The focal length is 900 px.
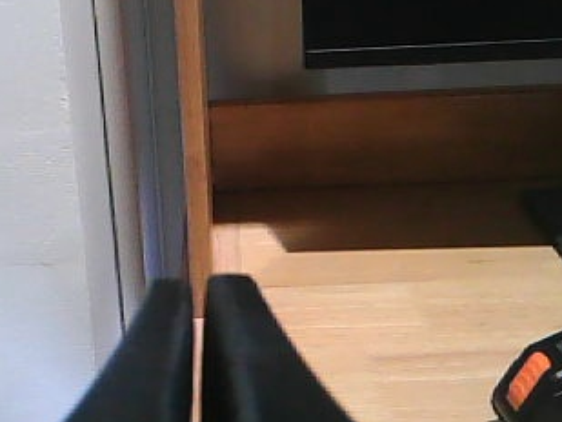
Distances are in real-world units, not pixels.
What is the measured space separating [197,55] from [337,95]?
0.279 meters

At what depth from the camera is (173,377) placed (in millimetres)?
90

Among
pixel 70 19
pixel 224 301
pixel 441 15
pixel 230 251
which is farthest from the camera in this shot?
pixel 230 251

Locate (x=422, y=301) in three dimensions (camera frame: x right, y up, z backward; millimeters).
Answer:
(94, -59, -621)

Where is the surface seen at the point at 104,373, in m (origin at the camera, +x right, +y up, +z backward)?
(-0.017, -0.016, -0.089)

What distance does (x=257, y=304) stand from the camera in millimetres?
105

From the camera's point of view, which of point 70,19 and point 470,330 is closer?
point 70,19

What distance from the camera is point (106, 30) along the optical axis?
2.002ft

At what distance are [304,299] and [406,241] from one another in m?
0.118

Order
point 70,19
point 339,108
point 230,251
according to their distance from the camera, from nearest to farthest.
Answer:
point 70,19 → point 230,251 → point 339,108

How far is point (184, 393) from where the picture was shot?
9.0 cm

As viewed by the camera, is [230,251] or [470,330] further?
[230,251]

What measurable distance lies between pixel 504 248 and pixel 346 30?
0.715 ft

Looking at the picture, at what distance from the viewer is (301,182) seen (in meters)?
0.799

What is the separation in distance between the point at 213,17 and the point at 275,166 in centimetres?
14.4

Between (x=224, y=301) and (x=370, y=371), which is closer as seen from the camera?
(x=224, y=301)

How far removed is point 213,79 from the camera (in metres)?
0.797

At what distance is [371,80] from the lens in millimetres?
791

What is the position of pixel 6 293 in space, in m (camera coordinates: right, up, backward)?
(-0.179, -0.054, -0.578)

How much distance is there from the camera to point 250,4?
0.778 metres

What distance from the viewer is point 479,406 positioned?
0.515m

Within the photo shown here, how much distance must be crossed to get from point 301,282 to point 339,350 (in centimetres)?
8.9

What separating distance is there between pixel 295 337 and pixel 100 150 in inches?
7.09
